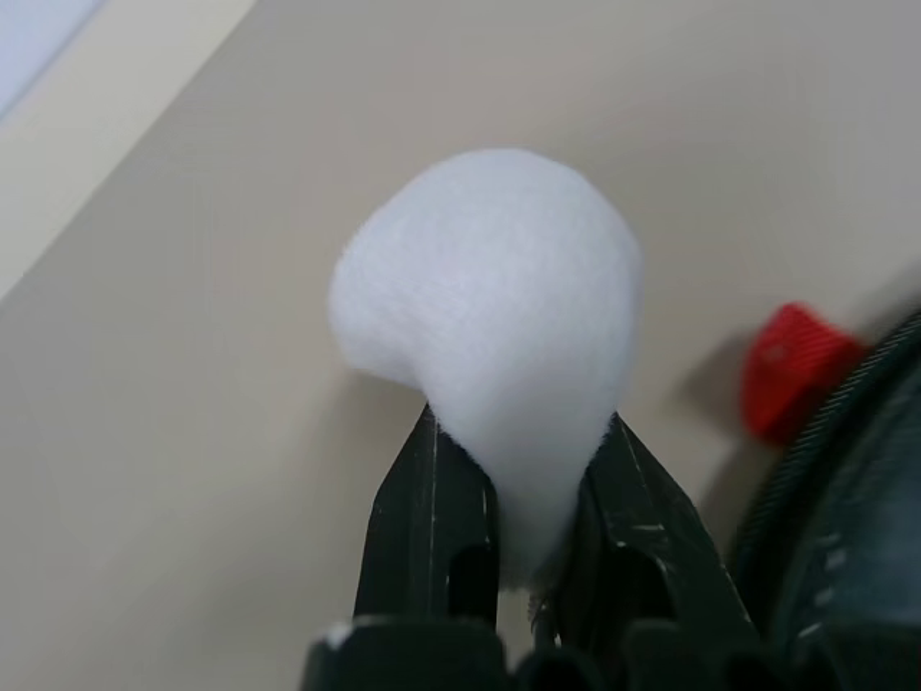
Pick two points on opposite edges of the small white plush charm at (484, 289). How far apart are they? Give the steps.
Actual size ~ 4.3 cm
Opposite edges: (410, 182), (595, 449)
Size in the image = sqrt((595 - 410)**2 + (449 - 182)**2) = 325 px
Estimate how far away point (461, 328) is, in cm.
6.6
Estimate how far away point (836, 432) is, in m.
0.098
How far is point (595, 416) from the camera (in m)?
0.066
